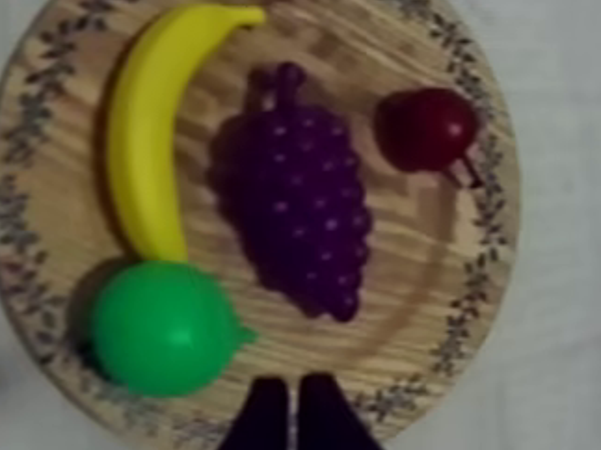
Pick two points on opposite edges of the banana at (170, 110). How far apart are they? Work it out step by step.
Physical span: about 13.2 cm
Edge pixels: (128, 241), (205, 4)
Span in the image = sqrt((205 - 128)^2 + (241 - 4)^2) = 249 px
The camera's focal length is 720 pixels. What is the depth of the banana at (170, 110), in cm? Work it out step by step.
Depth = focal length * physical span / span in the image = 720 * 13.2 / 249 = 38.2 cm
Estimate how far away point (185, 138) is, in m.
0.39
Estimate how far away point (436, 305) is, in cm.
43.5
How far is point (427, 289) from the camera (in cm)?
43.6
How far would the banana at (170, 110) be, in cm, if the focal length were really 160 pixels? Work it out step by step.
Depth = focal length * physical span / span in the image = 160 * 13.2 / 249 = 8.5 cm
